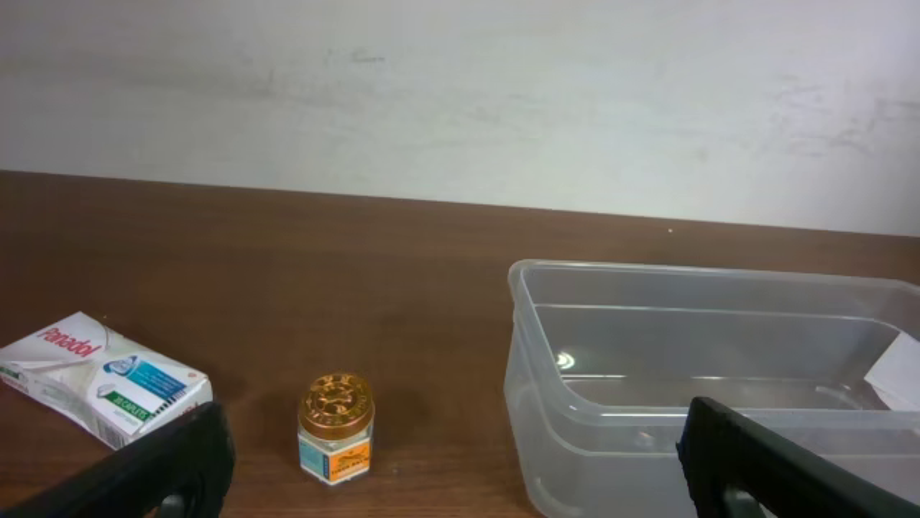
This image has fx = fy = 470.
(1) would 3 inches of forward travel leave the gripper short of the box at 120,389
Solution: Yes
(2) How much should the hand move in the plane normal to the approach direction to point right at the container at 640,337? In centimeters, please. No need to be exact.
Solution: Right by 13 centimeters and down by 13 centimeters
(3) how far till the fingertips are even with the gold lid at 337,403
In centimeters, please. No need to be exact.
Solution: Around 12 centimeters
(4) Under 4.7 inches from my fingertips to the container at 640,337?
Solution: No
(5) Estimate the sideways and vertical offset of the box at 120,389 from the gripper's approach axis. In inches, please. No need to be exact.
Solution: Left by 8 inches and down by 4 inches
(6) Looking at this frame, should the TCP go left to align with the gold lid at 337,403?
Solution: Yes
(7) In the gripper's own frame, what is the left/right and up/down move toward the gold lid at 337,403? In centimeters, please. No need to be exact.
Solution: Left by 7 centimeters and down by 10 centimeters
